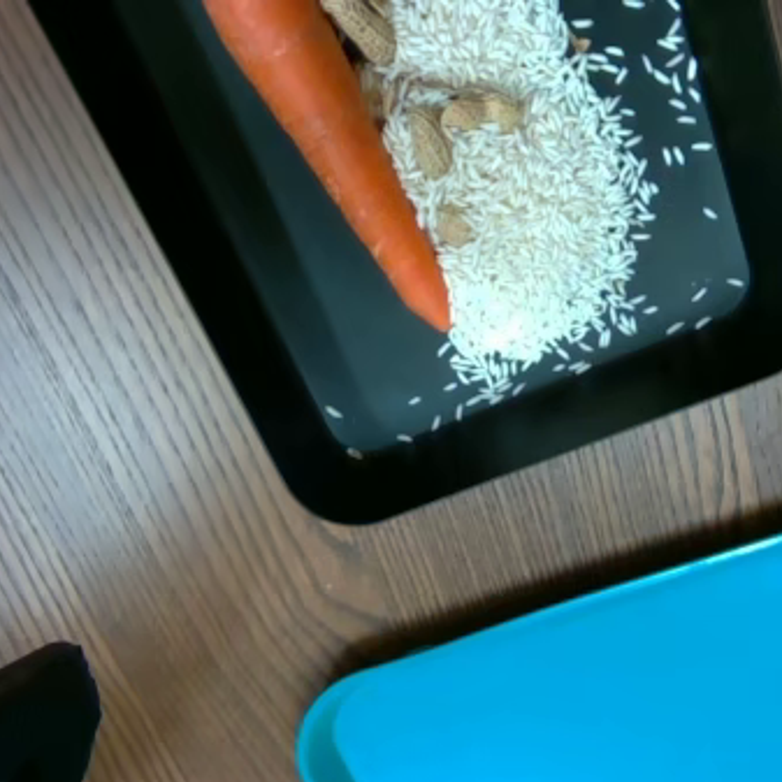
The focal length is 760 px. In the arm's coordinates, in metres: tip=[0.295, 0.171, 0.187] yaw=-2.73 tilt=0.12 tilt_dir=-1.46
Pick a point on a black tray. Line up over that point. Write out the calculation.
Black tray: pixel (321, 339)
Where the gripper would land: (437, 334)
Error right in the image ≈ -0.042 m
Error up in the image ≈ -0.002 m
Image right, in the arm's axes = (cos(yaw), sin(yaw)) = (cos(-2.73), sin(-2.73)) = (-0.916, -0.400)
Image up, in the arm's axes = (-sin(yaw), cos(yaw)) = (0.400, -0.916)
Move = error right × image right + error up × image up = -0.042 × (-0.916, -0.400) + (-0.002) × (0.400, -0.916) = (0.038, 0.019) m
Goal = tip + move = (0.295, 0.171) + (0.038, 0.019) = (0.333, 0.190) m
Length of the move = √(0.038² + 0.019²) = 0.042 m
Lined up before moving (within 0.02 m)? 0.042 ≥ 0.02, so no
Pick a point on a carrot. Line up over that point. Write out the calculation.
Carrot: pixel (279, 38)
Where the gripper would land: (437, 334)
Error right in the image ≈ -0.045 m
Error up in the image ≈ 0.094 m
Image right, in the arm's axes = (cos(yaw), sin(yaw)) = (cos(-2.73), sin(-2.73)) = (-0.916, -0.400)
Image up, in the arm's axes = (-sin(yaw), cos(yaw)) = (0.400, -0.916)
Move = error right × image right + error up × image up = -0.045 × (-0.916, -0.400) + 0.094 × (0.400, -0.916) = (0.079, -0.068) m
Goal = tip + move = (0.295, 0.171) + (0.079, -0.068) = (0.374, 0.103) m
Length of the move = √(0.079² + (-0.068)²) = 0.104 m
Lined up before moving (within 0.02 m)? 0.104 ≥ 0.02, so no
